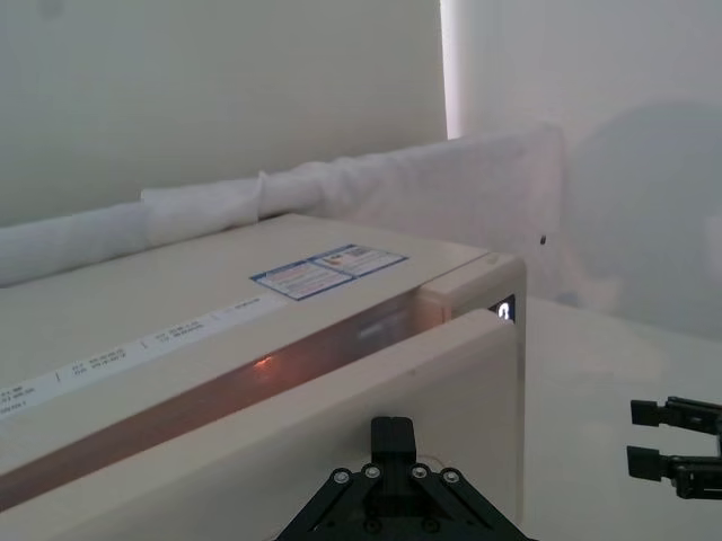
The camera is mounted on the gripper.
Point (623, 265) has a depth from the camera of 33.3 inches.
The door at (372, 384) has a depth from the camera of 6.8 inches.
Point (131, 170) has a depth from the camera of 20.1 inches.
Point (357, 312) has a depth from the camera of 9.3 inches.
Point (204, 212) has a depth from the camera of 17.2 inches.
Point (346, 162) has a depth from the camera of 21.9 inches.
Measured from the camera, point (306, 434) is 6.3 inches away.
